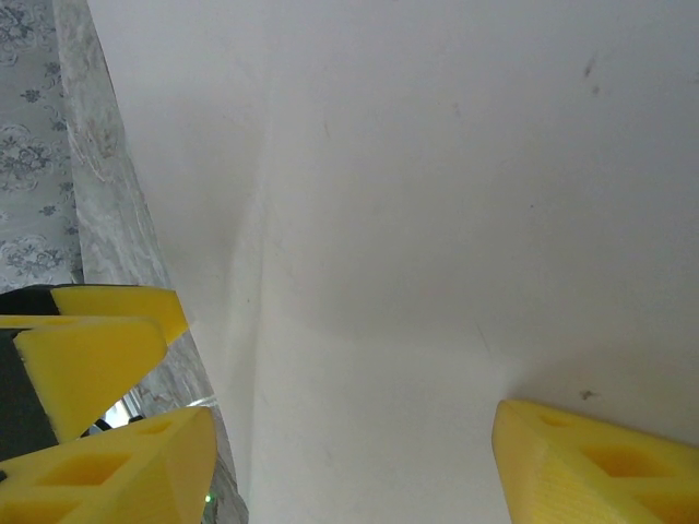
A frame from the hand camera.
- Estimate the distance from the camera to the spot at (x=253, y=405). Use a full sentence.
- The depth at the spot at (x=253, y=405) is 19 cm.
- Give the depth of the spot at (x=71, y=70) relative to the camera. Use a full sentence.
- The camera's distance to the spot at (x=71, y=70) comes out to 30 cm.
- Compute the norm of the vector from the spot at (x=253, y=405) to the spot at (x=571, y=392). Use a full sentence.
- In the real scene, the spot at (x=253, y=405) and the spot at (x=571, y=392) are separated by 14 cm, point to point.
